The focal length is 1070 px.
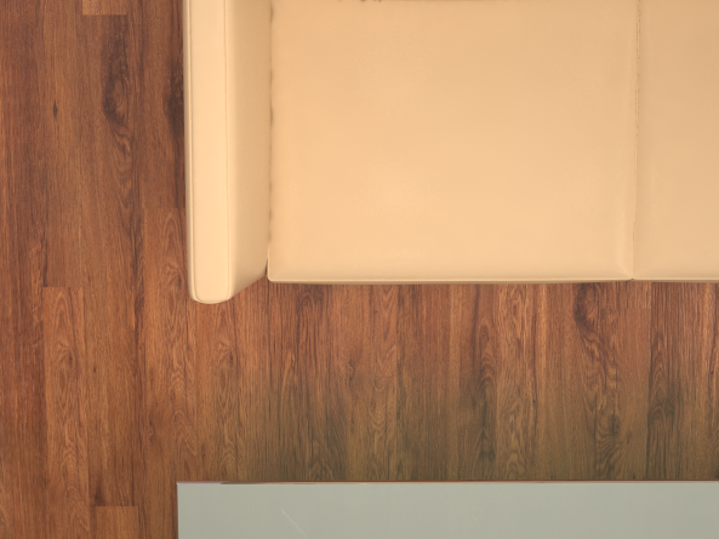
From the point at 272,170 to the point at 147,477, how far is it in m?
0.92

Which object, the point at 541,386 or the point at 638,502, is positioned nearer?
the point at 638,502

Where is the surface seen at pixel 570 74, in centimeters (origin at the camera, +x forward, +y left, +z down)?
(222, -43, -40)

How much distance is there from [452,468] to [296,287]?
0.60 meters

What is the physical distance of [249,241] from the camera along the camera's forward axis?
6.43 ft

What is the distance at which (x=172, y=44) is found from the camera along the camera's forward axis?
2.57 metres

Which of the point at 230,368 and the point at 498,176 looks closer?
the point at 498,176

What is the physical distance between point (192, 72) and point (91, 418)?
116cm

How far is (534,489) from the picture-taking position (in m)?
2.13

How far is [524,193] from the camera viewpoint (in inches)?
87.2

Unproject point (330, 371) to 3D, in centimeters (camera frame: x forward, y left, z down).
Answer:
(265, 7, 25)

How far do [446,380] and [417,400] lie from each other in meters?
0.09

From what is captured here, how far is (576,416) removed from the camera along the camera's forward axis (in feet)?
8.84

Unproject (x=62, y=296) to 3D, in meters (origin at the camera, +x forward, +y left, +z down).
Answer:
(2.60, 0.73, 0.07)

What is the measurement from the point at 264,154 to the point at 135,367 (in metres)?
0.78

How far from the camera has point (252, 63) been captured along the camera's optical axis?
198 cm

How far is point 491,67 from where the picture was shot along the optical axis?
2.20 m

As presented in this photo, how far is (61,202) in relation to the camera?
8.48 feet

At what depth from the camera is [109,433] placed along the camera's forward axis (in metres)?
2.64

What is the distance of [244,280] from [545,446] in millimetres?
1094
